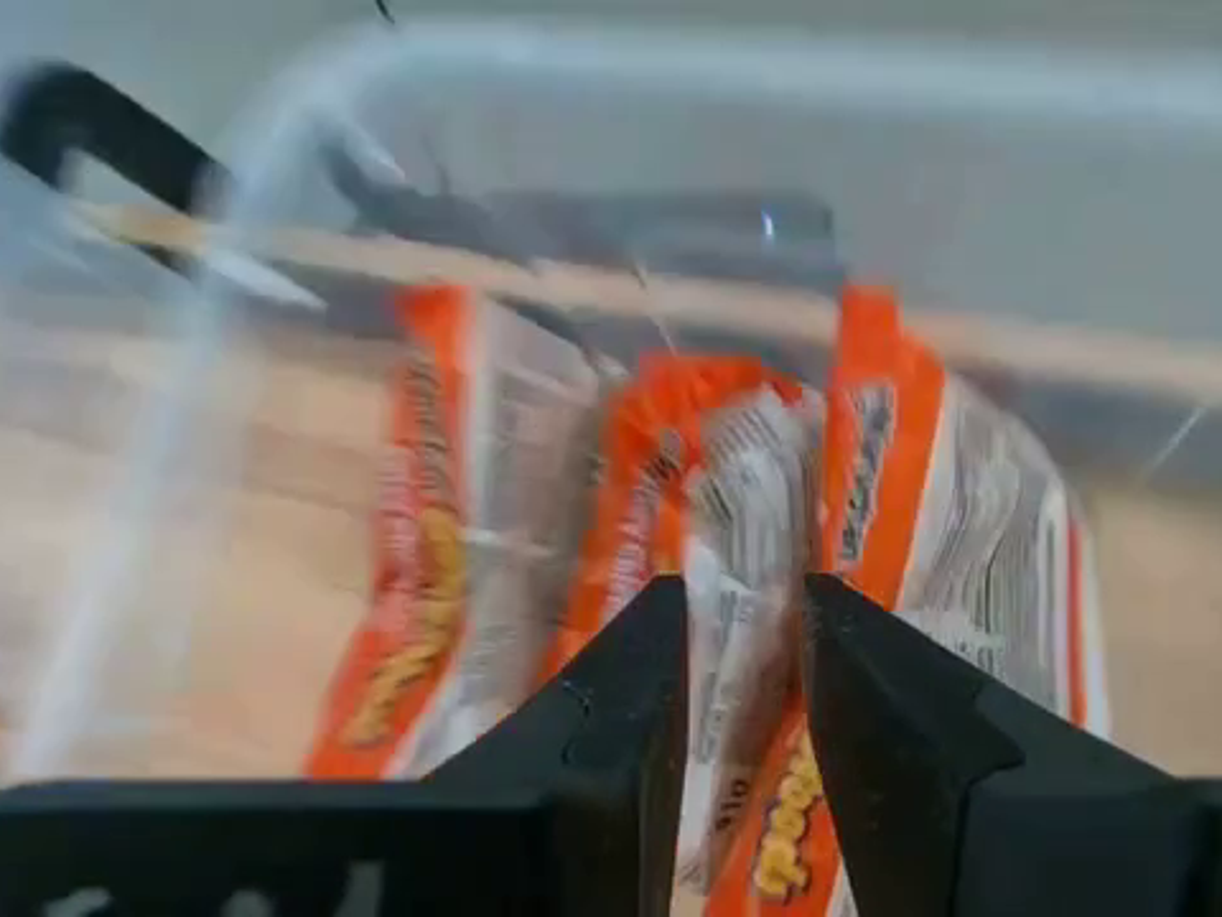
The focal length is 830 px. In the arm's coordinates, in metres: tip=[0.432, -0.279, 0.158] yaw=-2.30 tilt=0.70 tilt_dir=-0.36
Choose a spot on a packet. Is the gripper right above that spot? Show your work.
Packet: at (495, 385)
Where the gripper would land: (862, 659)
Error right in the picture: about -0.065 m
Error up in the picture: about 0.053 m
Picture right, in the arm's axes = (cos(yaw), sin(yaw)) = (cos(-2.30), sin(-2.30)) = (-0.666, -0.746)
Picture up, in the arm's axes = (-sin(yaw), cos(yaw)) = (0.746, -0.666)
Move = error right * picture right + error up * picture up = -0.065 * (-0.666, -0.746) + 0.053 * (0.746, -0.666) = (0.083, 0.013) m
Goal = tip + move = (0.432, -0.279) + (0.083, 0.013) = (0.515, -0.266) m
Length of the move = sqrt(0.083^2 + 0.013^2) = 0.084 m
Lined up (within 0.02 m)? 0.084 >= 0.02, so no
